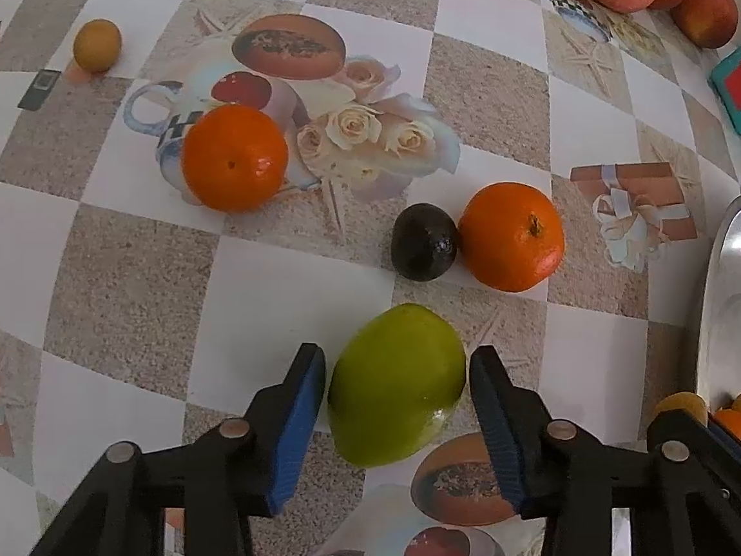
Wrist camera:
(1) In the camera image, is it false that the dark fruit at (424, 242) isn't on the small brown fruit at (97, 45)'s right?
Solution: yes
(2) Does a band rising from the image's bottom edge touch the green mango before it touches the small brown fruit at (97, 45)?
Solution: yes
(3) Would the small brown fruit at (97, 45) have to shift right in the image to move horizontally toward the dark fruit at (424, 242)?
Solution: yes
